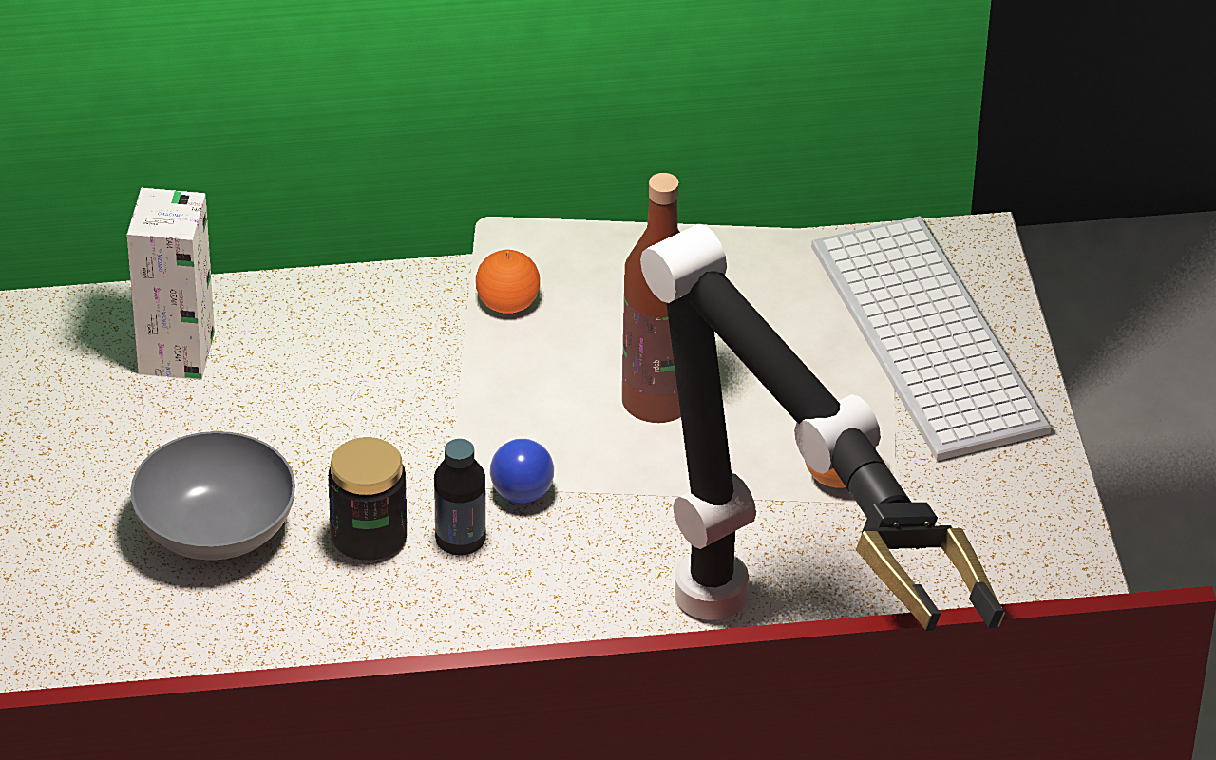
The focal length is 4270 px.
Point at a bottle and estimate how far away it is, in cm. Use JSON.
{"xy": [460, 500], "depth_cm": 431.4}
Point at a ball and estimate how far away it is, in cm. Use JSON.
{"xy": [522, 470], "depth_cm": 437.8}
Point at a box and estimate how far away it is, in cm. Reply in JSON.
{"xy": [171, 283], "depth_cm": 446.4}
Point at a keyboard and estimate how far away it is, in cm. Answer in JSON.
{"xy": [930, 338], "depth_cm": 459.2}
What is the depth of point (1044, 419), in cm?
450.7
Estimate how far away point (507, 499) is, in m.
4.405
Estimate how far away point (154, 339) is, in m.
4.522
